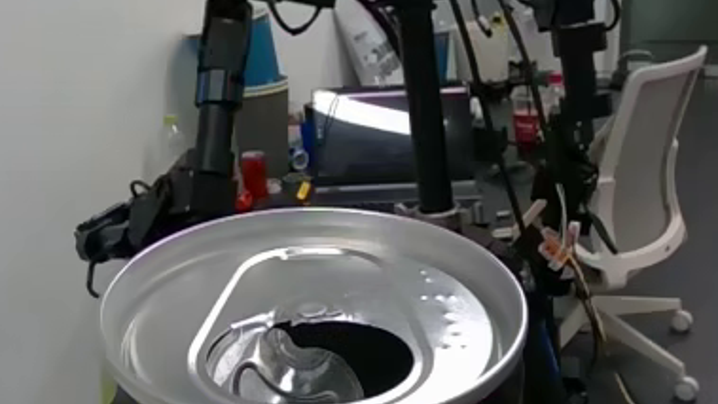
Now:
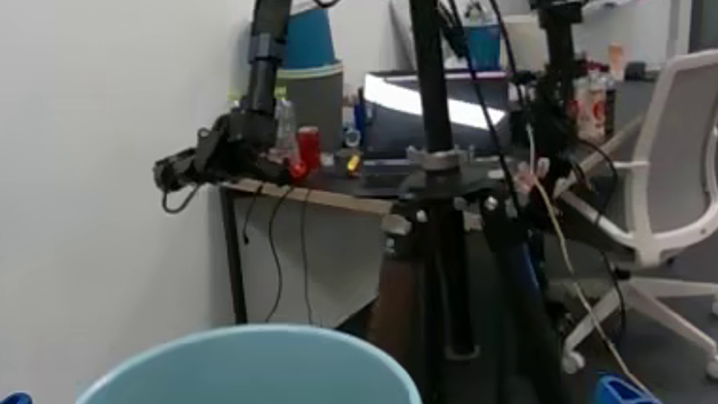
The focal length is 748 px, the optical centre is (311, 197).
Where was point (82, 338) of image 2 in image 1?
[0, 403]
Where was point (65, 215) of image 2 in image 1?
out of view
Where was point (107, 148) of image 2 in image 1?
[23, 184]
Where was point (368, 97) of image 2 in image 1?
[318, 115]
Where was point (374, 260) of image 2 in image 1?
hidden
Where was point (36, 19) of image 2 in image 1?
out of view
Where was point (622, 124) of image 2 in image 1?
hidden
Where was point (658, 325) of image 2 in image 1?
[619, 343]
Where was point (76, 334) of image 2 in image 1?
out of view
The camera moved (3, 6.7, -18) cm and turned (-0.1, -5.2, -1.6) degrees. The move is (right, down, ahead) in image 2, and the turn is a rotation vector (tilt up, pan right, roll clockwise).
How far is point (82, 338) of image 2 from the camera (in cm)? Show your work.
In image 1: (0, 403)
Lens distortion: small
Corrected for the turn = (0, 403) rotated by (0.1, 5.2, 1.6) degrees = (72, 387)
Parallax in y = 387 - 338 = 49 px
Pixels from centre = 387 - 197 = 190 px
Depth = (focal length · move down - pixels from centre · move ahead) / parallax = (748 · 6.7 - 190 · (-18)) / 49 = (5011.6 - (-3420)) / 49 = 8431.6 / 49 = 172.1 cm
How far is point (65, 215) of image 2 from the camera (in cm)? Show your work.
In image 1: out of view, so can't triangulate
Depth ≈ 162.5 cm
